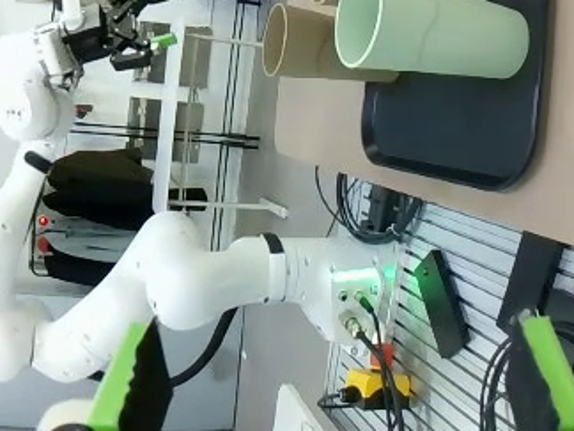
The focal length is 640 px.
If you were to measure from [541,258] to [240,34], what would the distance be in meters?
4.06

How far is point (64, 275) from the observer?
160.07 inches

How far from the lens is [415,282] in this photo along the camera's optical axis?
3.197 ft

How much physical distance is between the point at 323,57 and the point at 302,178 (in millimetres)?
2769

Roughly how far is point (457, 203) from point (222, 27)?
13.373ft

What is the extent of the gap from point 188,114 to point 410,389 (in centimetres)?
371.5

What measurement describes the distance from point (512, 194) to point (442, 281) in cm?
36.1

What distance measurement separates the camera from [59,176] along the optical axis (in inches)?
155.79

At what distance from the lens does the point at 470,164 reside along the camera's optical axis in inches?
24.01

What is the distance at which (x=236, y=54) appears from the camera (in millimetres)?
4466

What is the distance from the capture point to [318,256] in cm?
105.2

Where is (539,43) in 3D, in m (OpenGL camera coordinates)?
(0.217, 0.145, -0.502)

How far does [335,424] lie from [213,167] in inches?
136.22

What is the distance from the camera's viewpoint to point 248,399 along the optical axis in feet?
14.44

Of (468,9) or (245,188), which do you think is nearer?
(468,9)

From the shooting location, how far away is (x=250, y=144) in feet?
14.20

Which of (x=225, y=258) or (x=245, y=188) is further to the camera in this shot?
(x=245, y=188)

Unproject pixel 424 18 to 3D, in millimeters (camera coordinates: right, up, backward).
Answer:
(108, 153, -474)

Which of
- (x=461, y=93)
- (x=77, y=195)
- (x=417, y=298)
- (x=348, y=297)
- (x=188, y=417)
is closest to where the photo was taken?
(x=461, y=93)

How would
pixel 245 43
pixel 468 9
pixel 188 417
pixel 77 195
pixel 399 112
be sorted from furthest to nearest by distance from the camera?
1. pixel 188 417
2. pixel 245 43
3. pixel 77 195
4. pixel 399 112
5. pixel 468 9

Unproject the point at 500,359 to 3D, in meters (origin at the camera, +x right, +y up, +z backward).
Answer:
(0.260, -0.180, -0.740)

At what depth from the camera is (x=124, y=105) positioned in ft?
14.11

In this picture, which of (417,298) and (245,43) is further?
(245,43)
